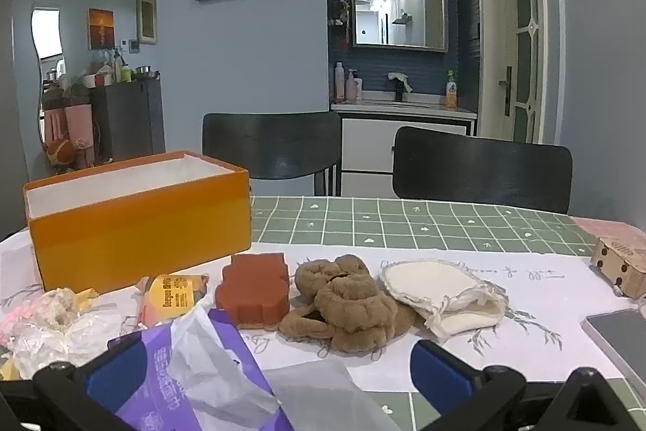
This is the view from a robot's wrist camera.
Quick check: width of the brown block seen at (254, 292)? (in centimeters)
7.6 cm.

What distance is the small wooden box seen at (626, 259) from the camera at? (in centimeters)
41.7 cm.

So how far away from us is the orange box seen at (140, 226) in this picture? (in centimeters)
47.7 cm.

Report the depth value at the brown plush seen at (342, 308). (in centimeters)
36.2 cm.

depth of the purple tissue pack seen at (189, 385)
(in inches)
8.3 in.

